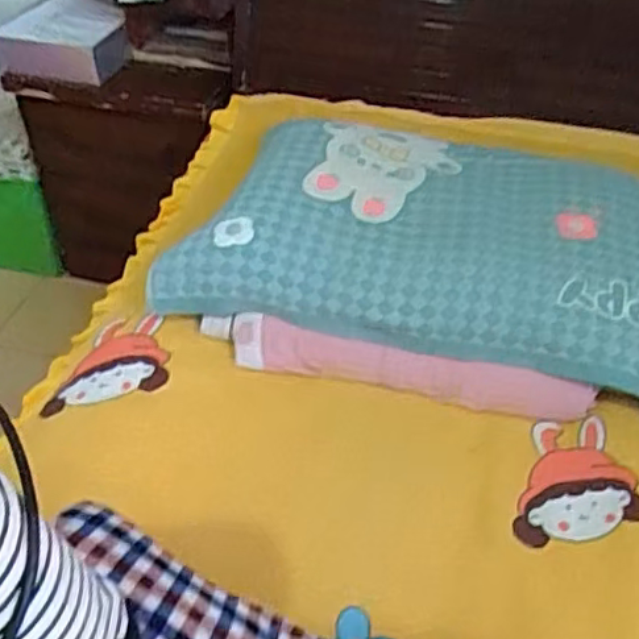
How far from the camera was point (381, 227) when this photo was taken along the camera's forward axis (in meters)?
0.969

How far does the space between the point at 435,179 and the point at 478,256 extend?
0.164 m

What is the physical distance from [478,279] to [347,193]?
228 millimetres

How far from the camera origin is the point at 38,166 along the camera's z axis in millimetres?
1590

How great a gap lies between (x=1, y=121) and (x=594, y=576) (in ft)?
4.487

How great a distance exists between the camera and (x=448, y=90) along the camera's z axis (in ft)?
4.620

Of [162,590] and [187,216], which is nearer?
[162,590]

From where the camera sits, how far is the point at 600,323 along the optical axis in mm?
871

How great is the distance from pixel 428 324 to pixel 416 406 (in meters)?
0.100

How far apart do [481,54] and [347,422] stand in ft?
2.707

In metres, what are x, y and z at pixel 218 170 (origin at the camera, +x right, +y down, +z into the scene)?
(-0.160, -0.237, 1.247)

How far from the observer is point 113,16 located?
147.1 cm

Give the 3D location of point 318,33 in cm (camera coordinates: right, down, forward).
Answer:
(0.2, -52.5, 143.4)

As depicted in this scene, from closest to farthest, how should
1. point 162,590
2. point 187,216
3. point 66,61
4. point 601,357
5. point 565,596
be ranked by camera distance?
point 162,590
point 565,596
point 601,357
point 187,216
point 66,61

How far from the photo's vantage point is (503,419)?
0.889 meters

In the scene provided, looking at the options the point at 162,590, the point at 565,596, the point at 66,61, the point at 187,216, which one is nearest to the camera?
the point at 162,590

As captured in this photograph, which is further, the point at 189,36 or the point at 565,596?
the point at 189,36

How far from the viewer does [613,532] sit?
76.5cm

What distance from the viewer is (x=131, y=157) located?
1.527 m

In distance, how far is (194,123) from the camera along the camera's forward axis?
141.1 centimetres

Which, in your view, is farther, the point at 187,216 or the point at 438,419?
the point at 187,216

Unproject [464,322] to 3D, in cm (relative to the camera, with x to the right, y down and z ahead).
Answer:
(17.7, 0.4, 89.7)

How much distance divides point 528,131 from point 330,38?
416 mm
